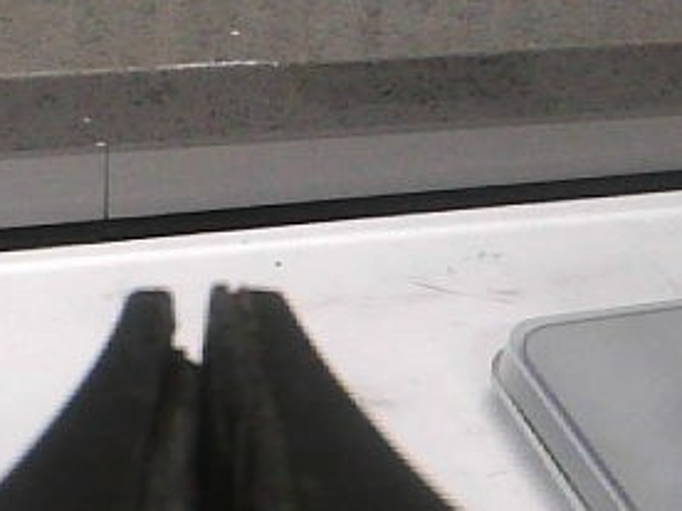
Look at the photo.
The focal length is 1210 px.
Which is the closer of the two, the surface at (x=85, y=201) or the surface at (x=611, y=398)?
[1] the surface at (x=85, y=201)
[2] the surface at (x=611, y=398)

[2]

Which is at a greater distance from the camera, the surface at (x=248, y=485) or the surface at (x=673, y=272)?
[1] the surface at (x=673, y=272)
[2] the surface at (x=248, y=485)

[1]

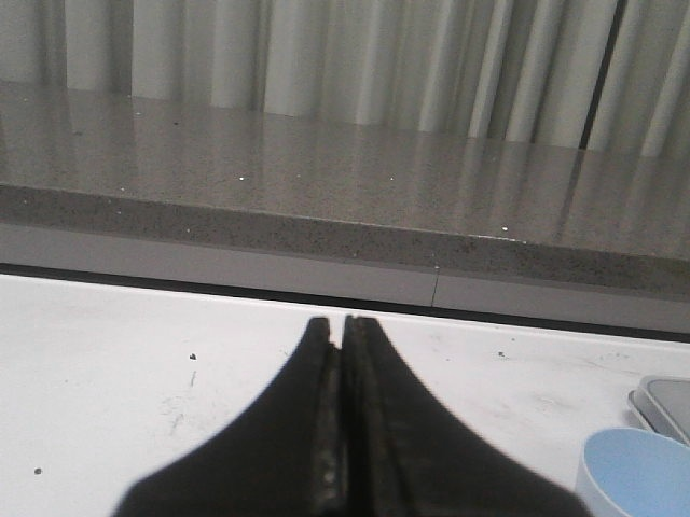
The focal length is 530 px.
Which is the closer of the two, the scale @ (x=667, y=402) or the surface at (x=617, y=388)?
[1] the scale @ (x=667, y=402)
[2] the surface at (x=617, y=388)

[1]

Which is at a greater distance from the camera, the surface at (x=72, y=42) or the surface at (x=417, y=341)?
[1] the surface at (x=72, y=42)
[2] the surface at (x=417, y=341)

[1]

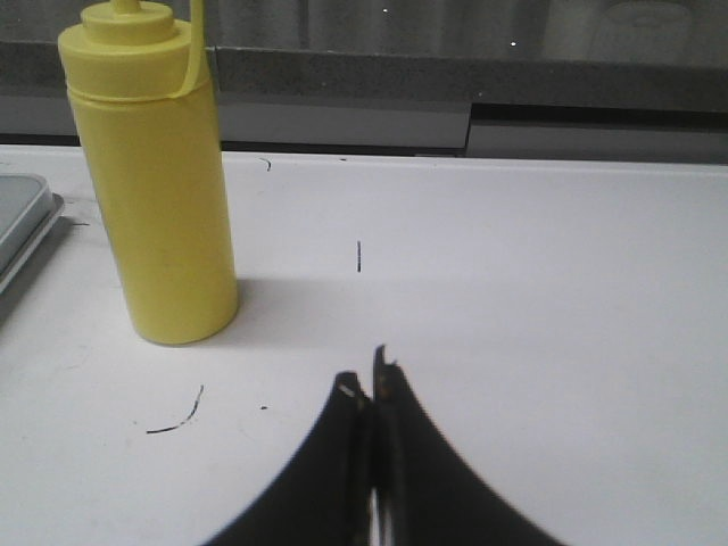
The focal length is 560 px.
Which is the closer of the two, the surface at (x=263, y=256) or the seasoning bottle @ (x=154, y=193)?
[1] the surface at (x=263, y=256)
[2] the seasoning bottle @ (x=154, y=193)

[2]

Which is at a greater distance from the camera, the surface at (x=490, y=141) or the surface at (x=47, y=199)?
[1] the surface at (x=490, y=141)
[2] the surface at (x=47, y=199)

[1]

